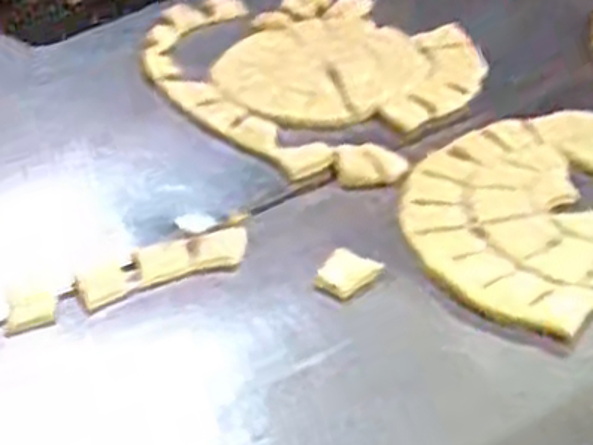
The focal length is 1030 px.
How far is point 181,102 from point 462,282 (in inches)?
13.63

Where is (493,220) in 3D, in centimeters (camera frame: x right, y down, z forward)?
(16.4, -0.2, 86.0)

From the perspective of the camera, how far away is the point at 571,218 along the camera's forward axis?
2.801 feet

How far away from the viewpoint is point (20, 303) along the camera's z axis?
789mm

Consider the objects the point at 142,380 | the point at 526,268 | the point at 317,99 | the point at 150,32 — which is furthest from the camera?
the point at 150,32

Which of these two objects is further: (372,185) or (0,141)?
(0,141)

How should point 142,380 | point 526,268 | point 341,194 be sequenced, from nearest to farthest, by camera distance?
point 142,380
point 526,268
point 341,194

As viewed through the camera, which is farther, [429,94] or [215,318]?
[429,94]

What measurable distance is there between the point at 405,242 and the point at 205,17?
42.0 centimetres

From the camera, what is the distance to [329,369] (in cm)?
73.2

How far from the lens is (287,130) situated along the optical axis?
96.4 centimetres

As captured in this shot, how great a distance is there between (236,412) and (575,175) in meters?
0.40

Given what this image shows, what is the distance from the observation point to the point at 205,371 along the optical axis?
2.395ft

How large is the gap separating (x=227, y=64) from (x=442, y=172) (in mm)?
268

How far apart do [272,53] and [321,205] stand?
24.2cm

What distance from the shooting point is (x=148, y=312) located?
78.3cm

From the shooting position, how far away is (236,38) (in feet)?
3.67

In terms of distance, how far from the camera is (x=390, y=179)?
908mm

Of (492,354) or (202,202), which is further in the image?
(202,202)

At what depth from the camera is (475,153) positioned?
94.0cm

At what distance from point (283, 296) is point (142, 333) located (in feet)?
0.36

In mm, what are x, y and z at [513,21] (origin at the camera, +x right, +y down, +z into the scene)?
(373, -347, 1777)

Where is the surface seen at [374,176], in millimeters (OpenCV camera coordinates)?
(69, -40, 913)
